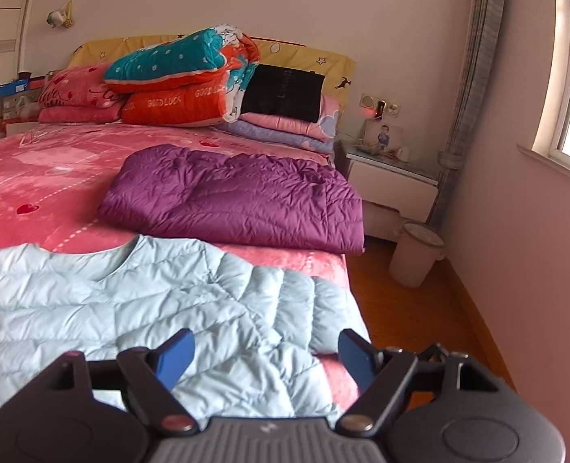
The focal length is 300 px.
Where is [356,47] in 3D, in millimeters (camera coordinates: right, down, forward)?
(439, -1126, 1583)

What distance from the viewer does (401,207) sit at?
5.198 feet

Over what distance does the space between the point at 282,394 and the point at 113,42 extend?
7.527ft

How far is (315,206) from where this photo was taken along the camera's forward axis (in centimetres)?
60.7

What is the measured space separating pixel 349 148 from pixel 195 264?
139.9cm

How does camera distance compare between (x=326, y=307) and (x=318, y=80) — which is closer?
(x=326, y=307)

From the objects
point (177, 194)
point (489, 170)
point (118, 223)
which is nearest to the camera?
point (118, 223)

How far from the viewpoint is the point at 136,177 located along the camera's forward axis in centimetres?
52.9

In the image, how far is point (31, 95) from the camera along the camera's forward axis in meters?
1.53

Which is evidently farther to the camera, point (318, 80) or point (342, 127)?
point (342, 127)

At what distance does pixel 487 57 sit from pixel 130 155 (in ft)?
5.72

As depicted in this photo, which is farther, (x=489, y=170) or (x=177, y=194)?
(x=489, y=170)

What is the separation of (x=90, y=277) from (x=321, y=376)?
30.1 centimetres

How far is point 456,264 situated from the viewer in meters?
1.53

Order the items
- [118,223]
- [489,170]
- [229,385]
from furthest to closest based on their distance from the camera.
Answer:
[489,170], [118,223], [229,385]

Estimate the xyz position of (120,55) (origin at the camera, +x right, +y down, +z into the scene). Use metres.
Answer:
(-1.061, -1.224, 1.580)

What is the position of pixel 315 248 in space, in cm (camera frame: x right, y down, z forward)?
(5.9, 3.2, 58.0)

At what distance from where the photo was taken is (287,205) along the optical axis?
586 millimetres

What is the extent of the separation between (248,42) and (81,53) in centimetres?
130.2

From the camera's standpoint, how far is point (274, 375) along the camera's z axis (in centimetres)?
26.4

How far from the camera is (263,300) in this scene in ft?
1.25

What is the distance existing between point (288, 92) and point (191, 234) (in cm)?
113.7

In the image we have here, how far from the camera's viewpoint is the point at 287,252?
1.857ft
